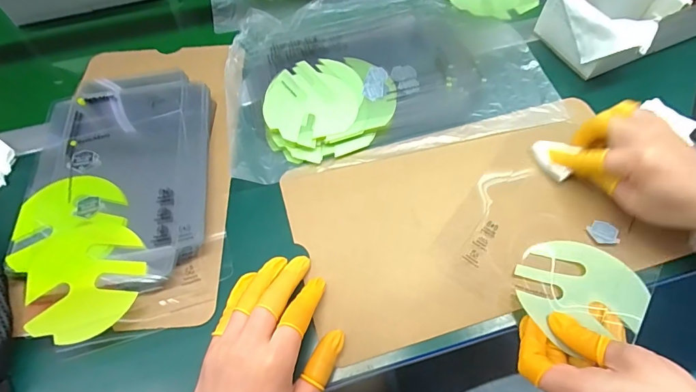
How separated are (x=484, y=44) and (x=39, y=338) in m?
0.51

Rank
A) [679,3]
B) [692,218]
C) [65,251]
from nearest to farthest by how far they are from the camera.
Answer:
[692,218] < [65,251] < [679,3]

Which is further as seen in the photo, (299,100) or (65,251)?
(299,100)

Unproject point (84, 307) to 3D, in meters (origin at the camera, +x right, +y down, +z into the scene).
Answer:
(-0.204, 0.086, 0.305)

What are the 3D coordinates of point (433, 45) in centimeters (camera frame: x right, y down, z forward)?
(9.8, -17.3, 45.4)

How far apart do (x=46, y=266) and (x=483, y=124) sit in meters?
0.42

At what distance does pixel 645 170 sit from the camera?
12.07 inches

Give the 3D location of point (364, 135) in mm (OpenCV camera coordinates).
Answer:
(17, -61, 400)

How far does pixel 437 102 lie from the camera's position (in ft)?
1.38

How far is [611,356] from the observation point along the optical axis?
0.844 ft

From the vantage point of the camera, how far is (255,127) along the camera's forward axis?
1.379ft

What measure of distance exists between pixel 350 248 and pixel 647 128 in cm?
26.3

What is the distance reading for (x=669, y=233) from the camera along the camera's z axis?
1.104ft

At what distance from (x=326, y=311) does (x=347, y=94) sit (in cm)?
22.6

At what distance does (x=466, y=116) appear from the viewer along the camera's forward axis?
421 millimetres

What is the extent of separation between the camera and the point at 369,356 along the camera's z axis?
302 millimetres

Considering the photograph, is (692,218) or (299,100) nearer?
(692,218)

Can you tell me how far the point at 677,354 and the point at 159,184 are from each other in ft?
3.01

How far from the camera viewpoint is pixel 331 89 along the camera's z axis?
16.73 inches

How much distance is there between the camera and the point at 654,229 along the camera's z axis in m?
0.34

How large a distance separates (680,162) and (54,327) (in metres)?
0.49

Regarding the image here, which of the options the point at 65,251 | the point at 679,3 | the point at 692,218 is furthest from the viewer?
the point at 679,3

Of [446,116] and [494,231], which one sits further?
[446,116]
